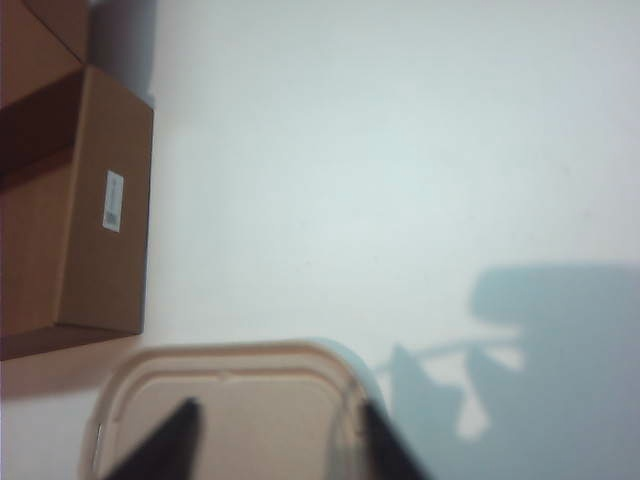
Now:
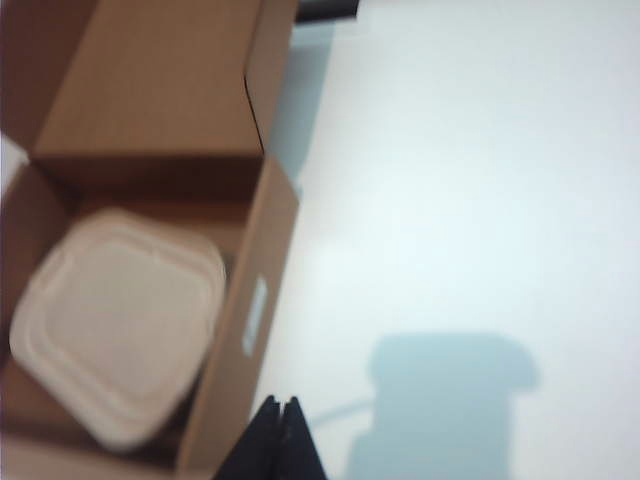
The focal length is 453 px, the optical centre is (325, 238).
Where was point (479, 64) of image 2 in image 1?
out of view
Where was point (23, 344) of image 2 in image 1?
out of view
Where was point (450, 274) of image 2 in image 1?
[269, 117]
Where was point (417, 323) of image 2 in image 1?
[250, 165]
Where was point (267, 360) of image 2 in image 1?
[148, 241]
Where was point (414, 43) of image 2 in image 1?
out of view
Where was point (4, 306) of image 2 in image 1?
out of view
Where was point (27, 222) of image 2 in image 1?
out of view
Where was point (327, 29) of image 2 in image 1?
out of view
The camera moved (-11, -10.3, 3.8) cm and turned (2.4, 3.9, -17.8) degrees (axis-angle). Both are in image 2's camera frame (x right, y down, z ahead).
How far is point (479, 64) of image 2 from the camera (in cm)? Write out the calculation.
Same point in image 1: out of view, so can't triangulate
Estimated depth ≈ 34.0 cm
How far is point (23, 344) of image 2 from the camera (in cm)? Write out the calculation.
Same point in image 1: out of view, so can't triangulate
Estimated depth ≈ 30.4 cm
